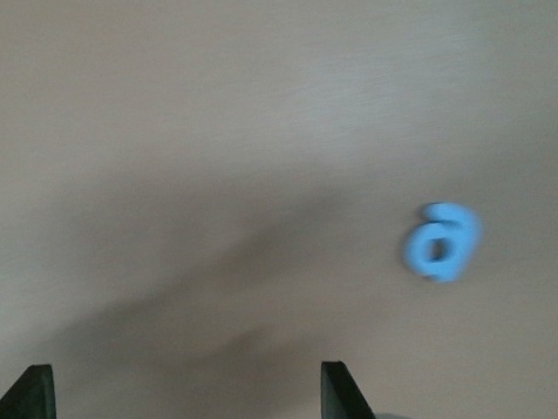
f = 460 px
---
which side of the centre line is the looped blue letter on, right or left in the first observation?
right

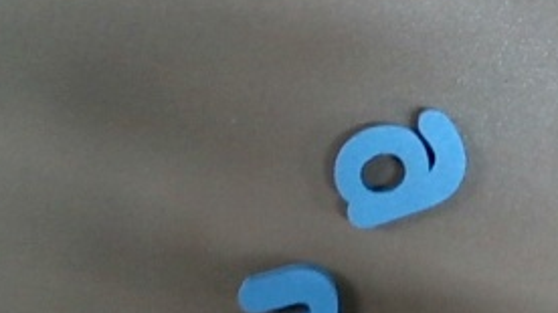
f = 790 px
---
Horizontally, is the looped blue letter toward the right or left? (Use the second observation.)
right

